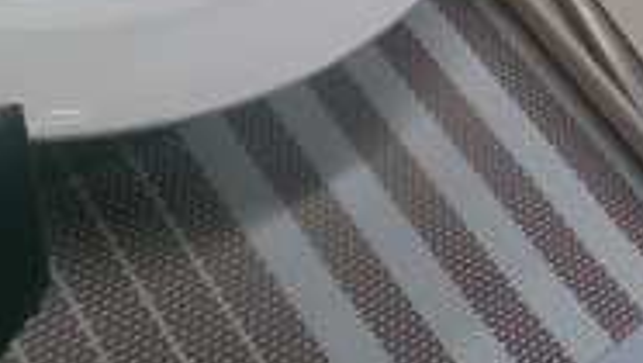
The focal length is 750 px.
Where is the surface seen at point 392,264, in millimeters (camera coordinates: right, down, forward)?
(16, 19, 166)

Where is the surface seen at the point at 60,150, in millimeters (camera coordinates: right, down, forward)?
(-57, -7, 167)

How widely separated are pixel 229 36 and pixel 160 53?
0.014 metres

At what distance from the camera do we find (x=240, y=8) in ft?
0.508

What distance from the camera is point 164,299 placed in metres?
0.155

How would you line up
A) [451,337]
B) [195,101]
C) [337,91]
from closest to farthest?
[195,101] < [451,337] < [337,91]

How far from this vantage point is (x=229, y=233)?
16.4cm

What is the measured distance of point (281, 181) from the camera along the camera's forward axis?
171 mm

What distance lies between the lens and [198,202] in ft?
0.544

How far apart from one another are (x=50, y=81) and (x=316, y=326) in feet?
0.232

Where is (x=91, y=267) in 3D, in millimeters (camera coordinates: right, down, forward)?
(-47, 18, 156)

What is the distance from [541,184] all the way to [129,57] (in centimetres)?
10.1

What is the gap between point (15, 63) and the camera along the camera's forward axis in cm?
14.0

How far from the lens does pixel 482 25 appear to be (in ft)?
0.664

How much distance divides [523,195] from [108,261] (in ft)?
0.317

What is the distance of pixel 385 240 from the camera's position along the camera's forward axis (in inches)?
6.64

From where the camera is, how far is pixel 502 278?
16.9 cm

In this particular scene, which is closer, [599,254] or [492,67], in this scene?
[599,254]

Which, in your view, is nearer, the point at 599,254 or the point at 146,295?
the point at 146,295

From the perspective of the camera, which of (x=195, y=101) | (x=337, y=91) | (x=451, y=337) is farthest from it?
(x=337, y=91)

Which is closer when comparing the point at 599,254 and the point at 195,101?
the point at 195,101

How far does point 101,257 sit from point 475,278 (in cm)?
8.1
